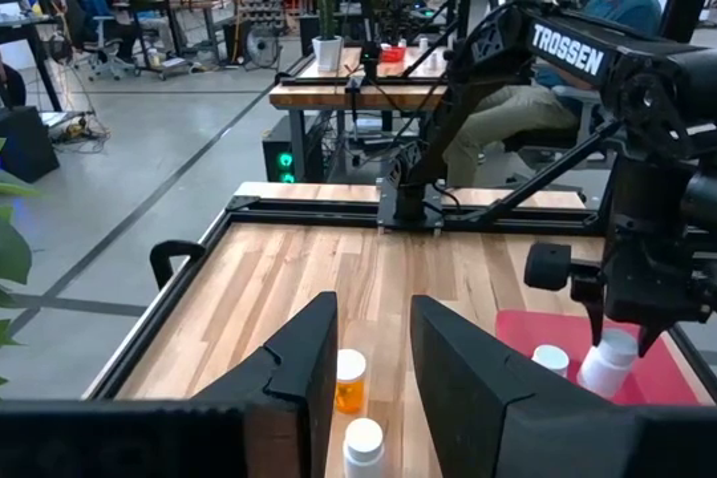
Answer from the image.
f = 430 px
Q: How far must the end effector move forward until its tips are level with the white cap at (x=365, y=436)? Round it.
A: 23cm
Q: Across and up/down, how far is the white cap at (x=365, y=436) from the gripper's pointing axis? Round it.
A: 1cm to the right and 26cm down
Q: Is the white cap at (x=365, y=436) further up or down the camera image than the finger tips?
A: down
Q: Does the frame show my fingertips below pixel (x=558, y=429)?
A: no
